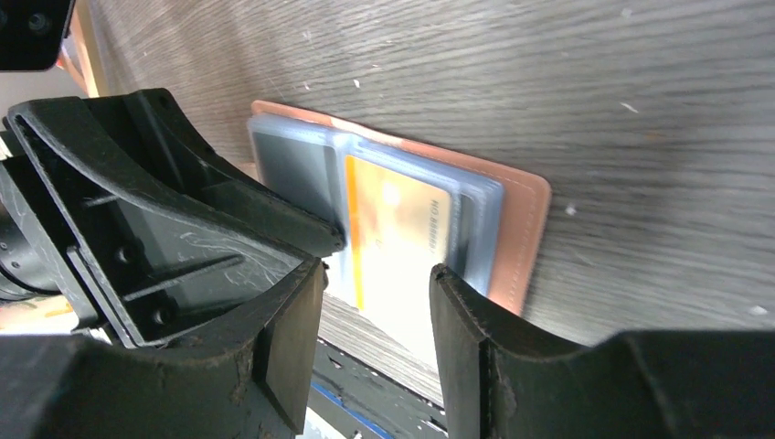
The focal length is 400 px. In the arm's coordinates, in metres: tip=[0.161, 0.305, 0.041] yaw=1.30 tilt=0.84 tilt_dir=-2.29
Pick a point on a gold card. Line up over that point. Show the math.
Gold card: at (399, 208)
Going straight down, the gripper lands at: (411, 249)
Gap right in the picture ≈ -0.007 m
Gap up in the picture ≈ 0.017 m
Picture right, in the arm's axes = (cos(yaw), sin(yaw)) = (cos(1.30), sin(1.30)) = (0.267, 0.964)
Picture up, in the arm's axes = (-sin(yaw), cos(yaw)) = (-0.964, 0.267)
Move = gap right × picture right + gap up × picture up = -0.007 × (0.267, 0.964) + 0.017 × (-0.964, 0.267) = (-0.018, -0.002) m
New position = tip + move = (0.161, 0.305) + (-0.018, -0.002) = (0.143, 0.303) m
Length of the move = √((-0.018)² + (-0.002)²) = 0.018 m
Already lined up (within 0.02 m)? 0.018 < 0.02, so yes
